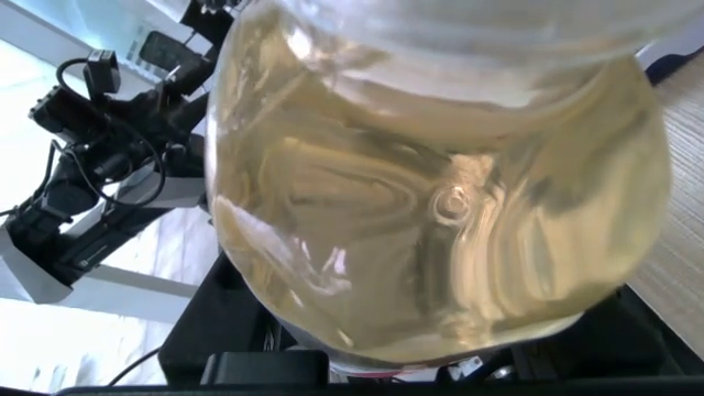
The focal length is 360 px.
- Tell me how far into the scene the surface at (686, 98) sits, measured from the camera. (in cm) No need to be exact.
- I'd estimate 36 cm.
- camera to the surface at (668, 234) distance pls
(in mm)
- I'd say 330 mm.
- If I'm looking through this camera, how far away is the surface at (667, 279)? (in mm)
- 319 mm from the camera.
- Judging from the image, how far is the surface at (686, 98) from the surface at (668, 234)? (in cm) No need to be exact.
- I'd say 15 cm.
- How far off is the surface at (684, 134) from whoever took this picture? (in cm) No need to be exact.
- Its depth is about 35 cm.
